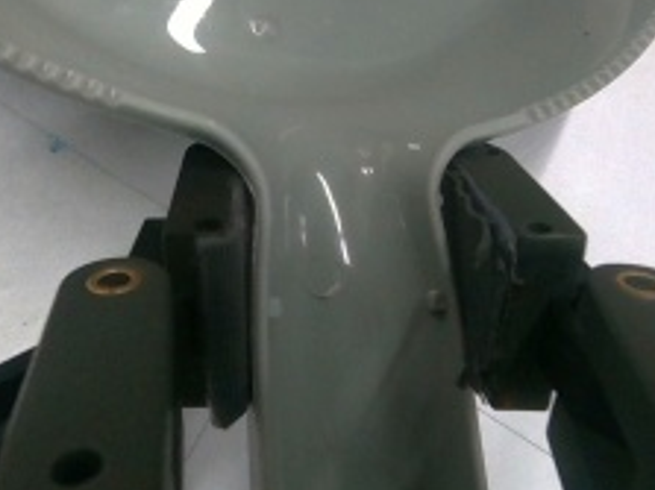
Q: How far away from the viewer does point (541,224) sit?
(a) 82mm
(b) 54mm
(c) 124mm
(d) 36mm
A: (a) 82mm
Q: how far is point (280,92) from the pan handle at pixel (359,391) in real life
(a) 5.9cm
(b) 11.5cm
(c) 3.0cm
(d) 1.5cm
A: (a) 5.9cm
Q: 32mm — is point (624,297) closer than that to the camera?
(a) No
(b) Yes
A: (a) No
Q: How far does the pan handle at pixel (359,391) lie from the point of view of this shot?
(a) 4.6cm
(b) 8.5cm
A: (b) 8.5cm
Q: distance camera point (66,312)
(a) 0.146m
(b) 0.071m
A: (b) 0.071m
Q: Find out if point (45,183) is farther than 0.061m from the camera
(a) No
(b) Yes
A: (b) Yes
